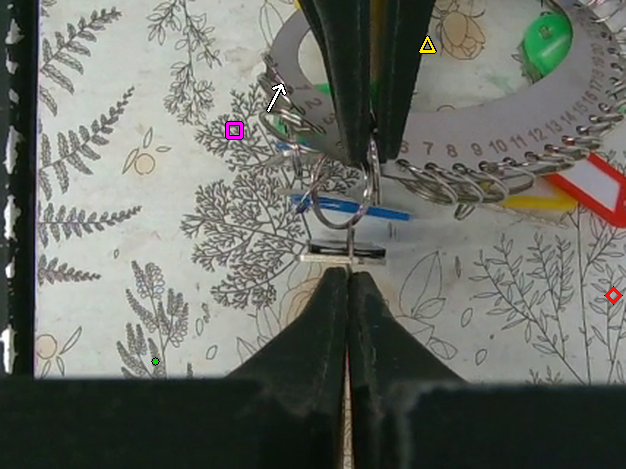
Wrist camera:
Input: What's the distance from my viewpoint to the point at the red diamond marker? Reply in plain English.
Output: Seen from the camera, the point at the red diamond marker lies at a depth of 0.21 m.
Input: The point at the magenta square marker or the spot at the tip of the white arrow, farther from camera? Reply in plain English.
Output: Between the point at the magenta square marker and the spot at the tip of the white arrow, the more distant from the lens is the point at the magenta square marker.
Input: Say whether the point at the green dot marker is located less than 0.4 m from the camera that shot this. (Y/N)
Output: Y.
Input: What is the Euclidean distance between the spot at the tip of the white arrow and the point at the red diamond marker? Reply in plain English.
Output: A straight line from the spot at the tip of the white arrow to the point at the red diamond marker would be 0.15 m long.
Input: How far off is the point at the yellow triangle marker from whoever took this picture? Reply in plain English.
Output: The point at the yellow triangle marker lies at roughly 0.21 m from the camera.
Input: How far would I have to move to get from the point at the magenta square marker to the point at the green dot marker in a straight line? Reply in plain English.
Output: The point at the magenta square marker and the point at the green dot marker are 0.09 m apart.
